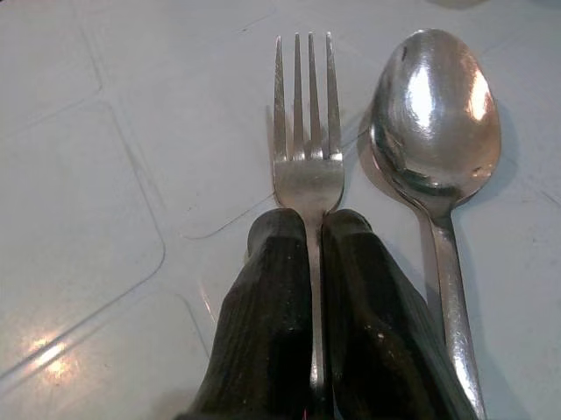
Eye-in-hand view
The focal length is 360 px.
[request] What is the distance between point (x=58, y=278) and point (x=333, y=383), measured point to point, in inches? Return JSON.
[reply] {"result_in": 3.5}
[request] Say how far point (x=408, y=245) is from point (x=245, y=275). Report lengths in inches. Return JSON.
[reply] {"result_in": 2.2}
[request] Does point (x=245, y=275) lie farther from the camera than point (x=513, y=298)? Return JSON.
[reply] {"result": false}
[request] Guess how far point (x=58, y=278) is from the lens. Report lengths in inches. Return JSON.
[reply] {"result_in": 4.3}
